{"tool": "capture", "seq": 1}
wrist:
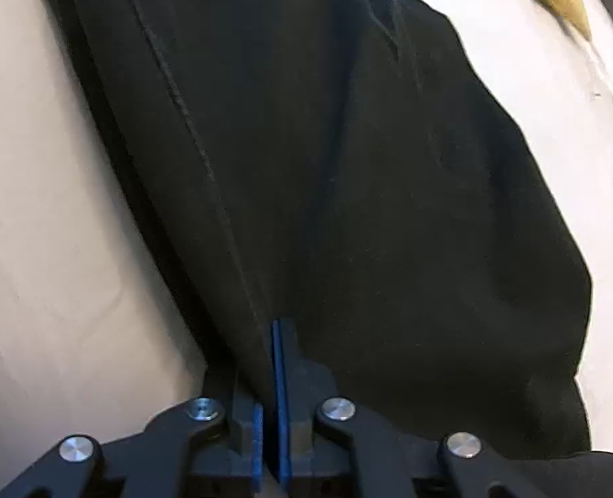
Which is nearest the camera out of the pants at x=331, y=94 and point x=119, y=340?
Point x=119, y=340
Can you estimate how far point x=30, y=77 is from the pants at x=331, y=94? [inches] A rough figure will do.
~5 in
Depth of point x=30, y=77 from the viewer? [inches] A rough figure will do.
~4 in
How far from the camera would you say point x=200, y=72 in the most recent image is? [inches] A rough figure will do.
~5 in
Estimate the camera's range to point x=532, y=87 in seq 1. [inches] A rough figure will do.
~16 in
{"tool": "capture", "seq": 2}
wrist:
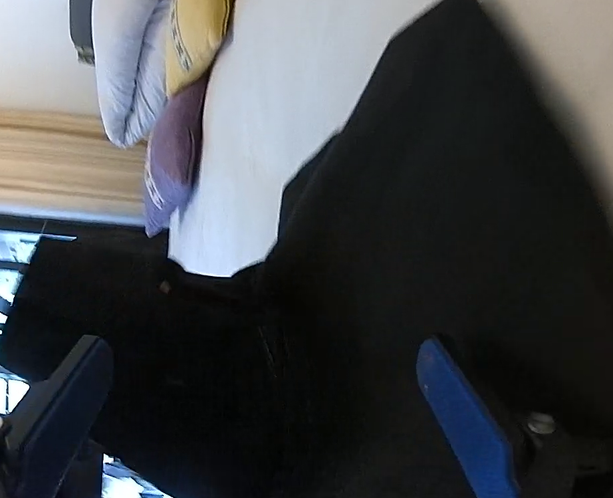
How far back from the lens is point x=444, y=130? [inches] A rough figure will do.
~7 in
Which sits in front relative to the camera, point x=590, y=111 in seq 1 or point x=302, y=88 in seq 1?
Point x=302, y=88 in seq 1
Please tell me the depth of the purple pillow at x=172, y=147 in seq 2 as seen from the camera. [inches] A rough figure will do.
~38 in
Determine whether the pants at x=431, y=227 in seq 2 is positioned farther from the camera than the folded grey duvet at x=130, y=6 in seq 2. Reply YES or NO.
NO
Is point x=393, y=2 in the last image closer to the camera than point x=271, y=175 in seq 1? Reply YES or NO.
NO
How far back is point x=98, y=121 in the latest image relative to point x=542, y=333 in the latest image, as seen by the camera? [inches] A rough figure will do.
~88 in
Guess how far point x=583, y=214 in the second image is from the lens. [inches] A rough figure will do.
~5 in
